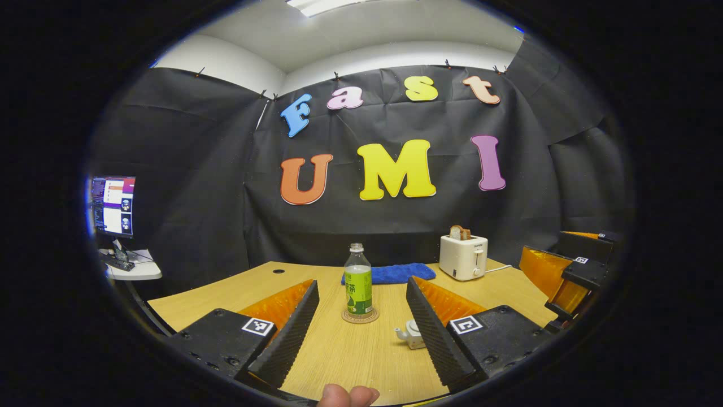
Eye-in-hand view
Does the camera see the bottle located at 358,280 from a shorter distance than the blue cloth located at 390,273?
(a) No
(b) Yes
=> b
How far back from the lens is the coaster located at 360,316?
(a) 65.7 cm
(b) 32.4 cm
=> b
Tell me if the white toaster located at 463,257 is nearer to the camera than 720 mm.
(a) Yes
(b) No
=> a
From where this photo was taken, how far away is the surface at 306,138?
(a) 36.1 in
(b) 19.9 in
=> a
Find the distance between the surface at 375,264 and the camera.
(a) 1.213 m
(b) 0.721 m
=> b
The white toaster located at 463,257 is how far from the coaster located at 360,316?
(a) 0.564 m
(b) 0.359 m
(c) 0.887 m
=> b
